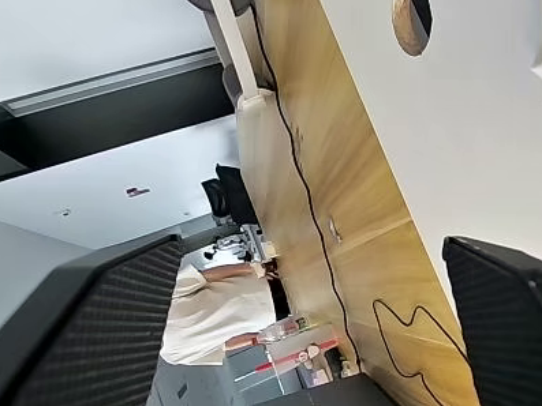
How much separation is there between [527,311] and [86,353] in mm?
70

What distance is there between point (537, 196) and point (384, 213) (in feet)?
0.763

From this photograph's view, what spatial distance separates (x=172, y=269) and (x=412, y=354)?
1.560ft

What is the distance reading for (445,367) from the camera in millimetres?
402

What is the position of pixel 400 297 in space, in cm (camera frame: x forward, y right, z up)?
(47.0, 15.4, -11.3)

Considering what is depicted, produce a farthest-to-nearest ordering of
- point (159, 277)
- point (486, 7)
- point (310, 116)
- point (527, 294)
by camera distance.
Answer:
point (310, 116)
point (486, 7)
point (159, 277)
point (527, 294)

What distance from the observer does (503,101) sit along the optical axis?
0.686 feet

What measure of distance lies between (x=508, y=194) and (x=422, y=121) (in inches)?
3.63

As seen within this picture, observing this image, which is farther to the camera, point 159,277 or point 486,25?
point 486,25

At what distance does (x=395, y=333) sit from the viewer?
1.751 feet

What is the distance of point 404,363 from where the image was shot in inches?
20.91

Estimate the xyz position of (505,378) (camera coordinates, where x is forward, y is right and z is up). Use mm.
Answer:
(67, 41, -31)

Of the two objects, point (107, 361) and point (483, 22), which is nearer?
point (107, 361)

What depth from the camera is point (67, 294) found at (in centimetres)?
6.8

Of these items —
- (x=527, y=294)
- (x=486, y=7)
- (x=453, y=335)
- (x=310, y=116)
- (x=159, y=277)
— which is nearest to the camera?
(x=527, y=294)

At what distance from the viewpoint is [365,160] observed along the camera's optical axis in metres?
0.440

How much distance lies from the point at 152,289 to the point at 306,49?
480 mm

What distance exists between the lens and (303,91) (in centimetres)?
58.6

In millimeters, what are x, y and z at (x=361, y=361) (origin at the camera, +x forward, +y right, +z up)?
(777, 176, -312)

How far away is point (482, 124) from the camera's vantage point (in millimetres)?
230

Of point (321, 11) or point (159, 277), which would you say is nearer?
point (159, 277)

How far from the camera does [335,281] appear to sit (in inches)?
30.31

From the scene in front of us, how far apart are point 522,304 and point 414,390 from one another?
54.4 centimetres
